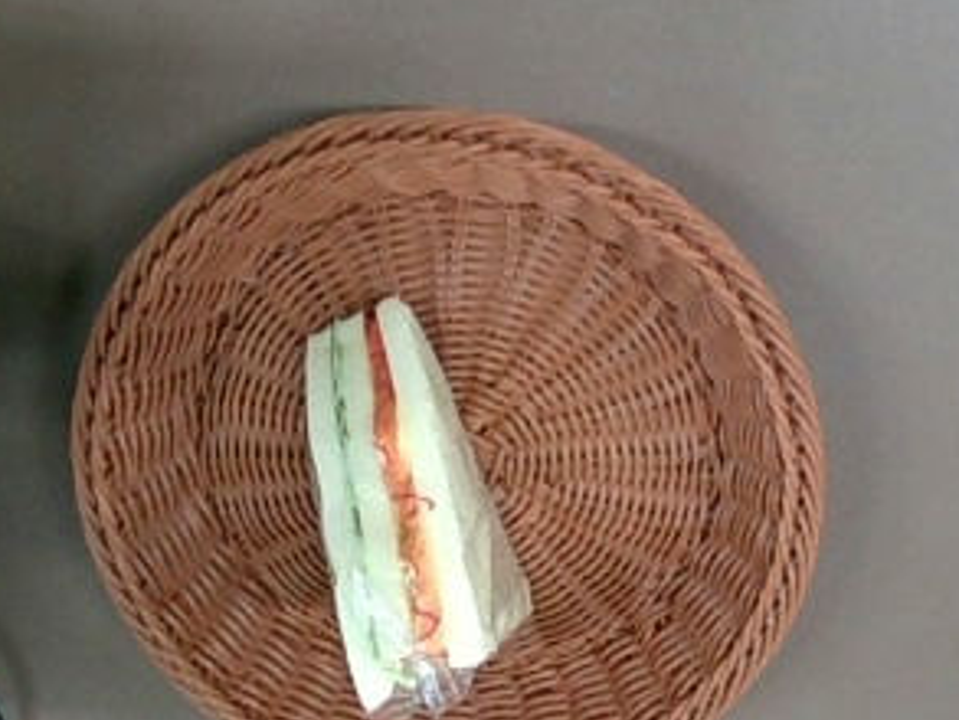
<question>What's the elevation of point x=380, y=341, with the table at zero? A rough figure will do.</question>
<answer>47 millimeters.</answer>
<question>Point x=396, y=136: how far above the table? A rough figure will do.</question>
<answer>49 millimeters.</answer>
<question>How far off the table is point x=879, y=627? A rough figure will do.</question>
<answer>0 millimeters.</answer>
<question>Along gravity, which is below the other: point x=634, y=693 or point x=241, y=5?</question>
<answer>Point x=241, y=5.</answer>
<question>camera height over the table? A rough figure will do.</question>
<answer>507 millimeters.</answer>
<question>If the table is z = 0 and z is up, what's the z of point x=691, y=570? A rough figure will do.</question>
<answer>18 millimeters.</answer>
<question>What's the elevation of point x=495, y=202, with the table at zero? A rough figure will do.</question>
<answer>16 millimeters.</answer>
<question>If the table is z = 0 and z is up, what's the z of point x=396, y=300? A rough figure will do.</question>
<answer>31 millimeters.</answer>
